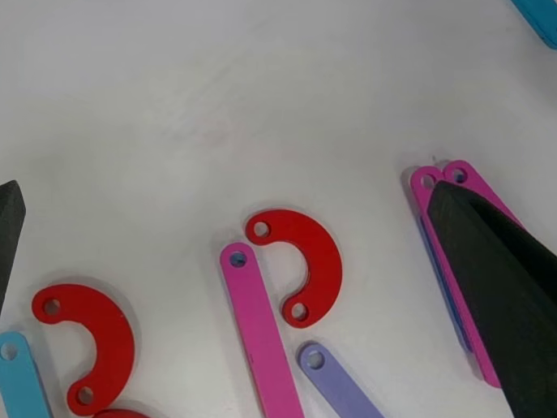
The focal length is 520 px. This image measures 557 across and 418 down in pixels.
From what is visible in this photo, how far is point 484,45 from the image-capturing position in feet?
1.199

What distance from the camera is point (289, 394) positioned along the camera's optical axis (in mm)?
281

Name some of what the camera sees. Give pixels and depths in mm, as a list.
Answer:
- purple strip [356,410]: 294 mm

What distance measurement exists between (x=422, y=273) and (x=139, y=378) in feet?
0.570

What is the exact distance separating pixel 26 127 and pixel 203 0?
0.448 feet

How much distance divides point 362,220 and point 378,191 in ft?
0.068

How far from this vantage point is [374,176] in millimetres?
330

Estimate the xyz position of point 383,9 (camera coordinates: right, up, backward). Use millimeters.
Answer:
(65, 129, -356)

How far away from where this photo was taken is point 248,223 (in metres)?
0.303

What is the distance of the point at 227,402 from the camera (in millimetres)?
283

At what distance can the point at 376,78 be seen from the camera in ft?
1.129

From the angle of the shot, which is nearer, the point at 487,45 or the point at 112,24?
the point at 112,24

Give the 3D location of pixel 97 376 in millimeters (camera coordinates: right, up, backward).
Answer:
(-96, -89, -263)

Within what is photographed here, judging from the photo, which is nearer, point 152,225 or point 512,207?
point 152,225

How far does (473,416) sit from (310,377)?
0.097 meters

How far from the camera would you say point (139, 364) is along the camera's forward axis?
0.905 feet

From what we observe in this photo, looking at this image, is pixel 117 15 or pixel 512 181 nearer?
pixel 117 15

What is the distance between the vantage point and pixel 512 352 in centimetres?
10.2
